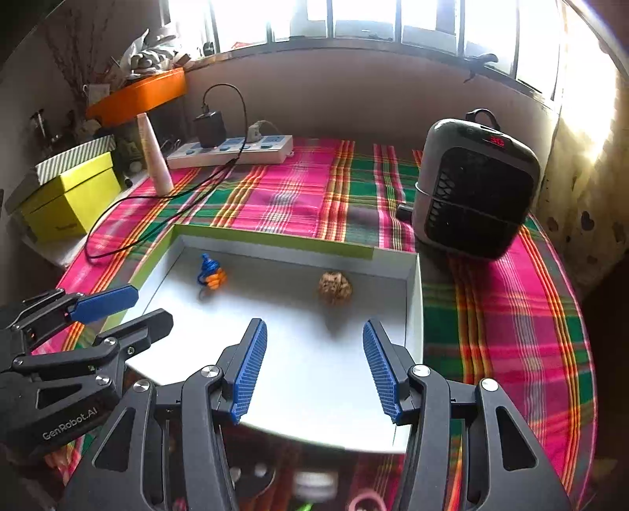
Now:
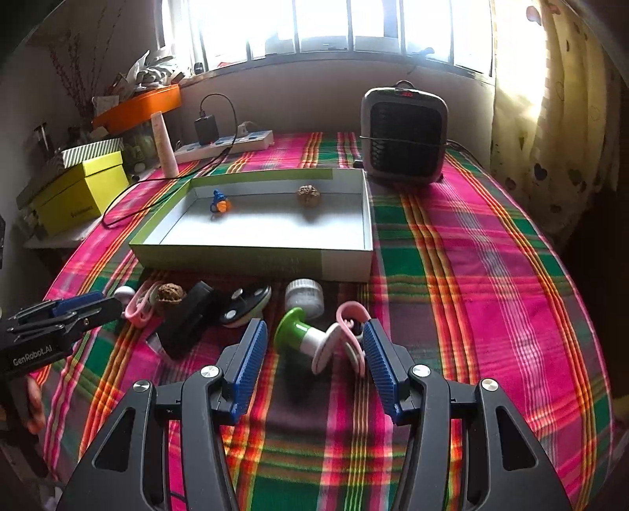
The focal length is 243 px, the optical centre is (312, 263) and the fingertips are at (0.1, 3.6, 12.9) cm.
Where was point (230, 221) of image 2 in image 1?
[223, 309]
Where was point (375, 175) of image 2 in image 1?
[426, 243]
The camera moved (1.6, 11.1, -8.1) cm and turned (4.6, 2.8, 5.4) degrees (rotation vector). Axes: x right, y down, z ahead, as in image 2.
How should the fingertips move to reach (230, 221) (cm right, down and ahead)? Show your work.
In image 1: (223, 309)
Lens distortion: small
Corrected for the turn = (223, 309) rotated by (-4.6, -2.8, -5.4) degrees = (213, 340)
Disparity in y = 340 − 221 = 119 px
Pixels from centre = 340 − 263 = 77 px
Depth = (focal length × move down − pixels from centre × move ahead) / disparity = (243 × 11.1 − 77 × (-8.1)) / 119 = (2697.3 − (-623.7)) / 119 = 3321 / 119 = 27.9 cm
Right of the camera ≈ -10.0 cm
Down from the camera ≈ -5.1 cm
From the fingertips = (right, down, depth) − fingertips = (-10.0, -5.1, 27.9) − (0.1, 3.6, 12.9) = (-10.1, -8.7, 15.0) cm
Between the fingers? no
